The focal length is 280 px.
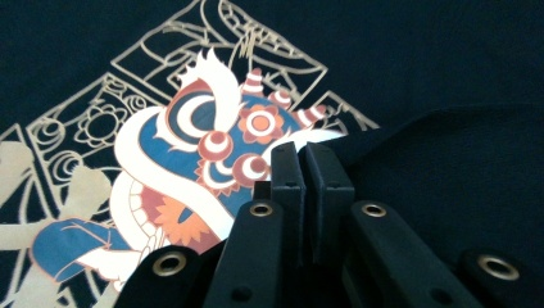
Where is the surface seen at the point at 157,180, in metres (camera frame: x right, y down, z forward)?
(-0.047, 0.011, 0.115)

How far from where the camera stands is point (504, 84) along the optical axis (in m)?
0.14

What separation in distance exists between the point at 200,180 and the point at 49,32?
4.80 inches

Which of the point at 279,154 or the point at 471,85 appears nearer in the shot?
the point at 279,154

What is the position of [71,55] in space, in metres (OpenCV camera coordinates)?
(-0.103, -0.050, 0.142)

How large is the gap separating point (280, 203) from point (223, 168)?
0.05 metres

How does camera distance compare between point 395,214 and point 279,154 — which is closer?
point 395,214

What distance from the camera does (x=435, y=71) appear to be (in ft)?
0.46

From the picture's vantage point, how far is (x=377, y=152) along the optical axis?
0.10 meters

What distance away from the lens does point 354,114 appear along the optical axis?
5.13 inches

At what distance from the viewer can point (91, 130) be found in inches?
4.90

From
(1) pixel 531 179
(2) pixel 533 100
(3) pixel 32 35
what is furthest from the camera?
(3) pixel 32 35

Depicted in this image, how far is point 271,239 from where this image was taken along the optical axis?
0.196 feet

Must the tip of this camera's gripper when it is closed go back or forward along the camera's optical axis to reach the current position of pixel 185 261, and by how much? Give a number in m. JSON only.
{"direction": "back", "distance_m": 0.056}

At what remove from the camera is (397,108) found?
132 millimetres

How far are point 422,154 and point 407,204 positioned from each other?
20 mm

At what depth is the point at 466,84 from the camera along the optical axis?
0.454 ft

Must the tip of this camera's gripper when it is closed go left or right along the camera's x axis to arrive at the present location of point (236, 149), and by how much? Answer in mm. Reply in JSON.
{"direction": "left", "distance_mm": 24}

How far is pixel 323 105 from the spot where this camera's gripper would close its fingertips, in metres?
0.04

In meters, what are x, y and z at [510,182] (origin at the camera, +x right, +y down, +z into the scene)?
(0.081, 0.010, 0.094)

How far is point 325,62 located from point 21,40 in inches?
6.28

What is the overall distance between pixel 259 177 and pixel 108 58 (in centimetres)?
10.1

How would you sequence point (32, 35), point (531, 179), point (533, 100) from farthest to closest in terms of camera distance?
point (32, 35) → point (533, 100) → point (531, 179)

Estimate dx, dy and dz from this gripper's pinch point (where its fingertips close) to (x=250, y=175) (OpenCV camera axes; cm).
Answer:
(-1.7, 0.2, 0.5)

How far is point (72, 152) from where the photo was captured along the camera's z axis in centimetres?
11.9

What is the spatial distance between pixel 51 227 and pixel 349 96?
0.451 ft

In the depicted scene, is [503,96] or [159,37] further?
[159,37]
